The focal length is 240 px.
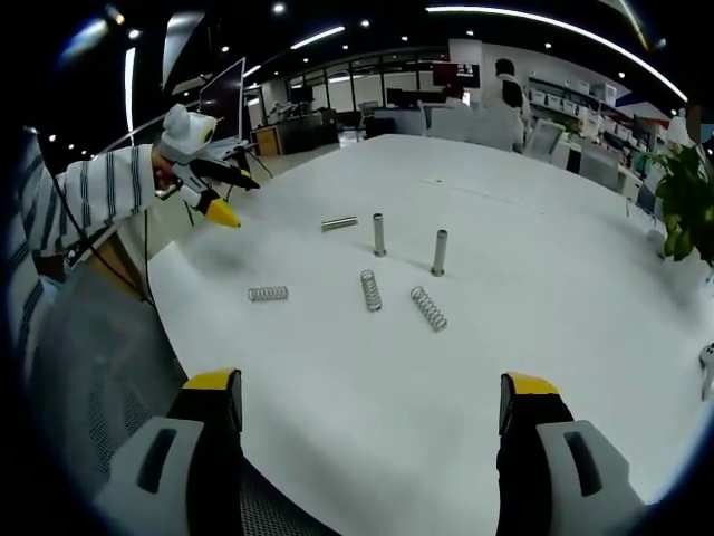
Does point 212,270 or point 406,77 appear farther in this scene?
point 406,77

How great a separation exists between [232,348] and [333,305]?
0.125 metres

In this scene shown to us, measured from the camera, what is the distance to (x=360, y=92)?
14.194ft

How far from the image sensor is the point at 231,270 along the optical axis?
32.5cm

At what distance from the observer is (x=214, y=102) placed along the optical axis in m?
0.454

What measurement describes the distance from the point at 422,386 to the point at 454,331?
0.068 meters

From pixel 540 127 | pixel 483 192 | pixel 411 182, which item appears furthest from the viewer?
pixel 540 127

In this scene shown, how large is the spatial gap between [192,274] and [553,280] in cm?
56.6

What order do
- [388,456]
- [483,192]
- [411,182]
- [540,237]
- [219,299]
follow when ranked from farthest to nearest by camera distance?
[411,182]
[483,192]
[540,237]
[219,299]
[388,456]

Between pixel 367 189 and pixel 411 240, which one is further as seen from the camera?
pixel 367 189

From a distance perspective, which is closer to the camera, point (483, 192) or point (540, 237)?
point (540, 237)

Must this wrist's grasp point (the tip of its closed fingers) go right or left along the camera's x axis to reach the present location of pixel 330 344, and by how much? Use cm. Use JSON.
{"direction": "left", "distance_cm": 3.9}

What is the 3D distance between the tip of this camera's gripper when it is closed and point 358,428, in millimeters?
69

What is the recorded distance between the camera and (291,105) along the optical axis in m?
4.109

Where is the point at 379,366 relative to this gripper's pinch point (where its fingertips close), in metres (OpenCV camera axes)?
(0.008, 0.021, 0.073)

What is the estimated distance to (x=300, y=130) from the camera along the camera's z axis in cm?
422.7

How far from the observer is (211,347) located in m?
0.221

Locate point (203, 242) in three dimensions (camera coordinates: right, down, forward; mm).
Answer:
(-342, -64, 408)

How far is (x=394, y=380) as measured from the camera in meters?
0.188

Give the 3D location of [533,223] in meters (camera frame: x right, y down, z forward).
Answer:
(0.312, -0.092, 0.354)

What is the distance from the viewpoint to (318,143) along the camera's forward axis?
449.1 cm

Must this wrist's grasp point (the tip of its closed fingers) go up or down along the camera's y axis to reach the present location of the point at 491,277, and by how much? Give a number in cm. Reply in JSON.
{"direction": "up", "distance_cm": 5.7}

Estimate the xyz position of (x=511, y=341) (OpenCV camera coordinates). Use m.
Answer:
(0.145, 0.068, 0.198)

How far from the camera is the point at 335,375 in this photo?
7.68 inches

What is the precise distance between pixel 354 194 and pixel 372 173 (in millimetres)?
141

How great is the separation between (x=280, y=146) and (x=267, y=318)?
5.068 meters

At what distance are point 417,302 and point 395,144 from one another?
82.4cm
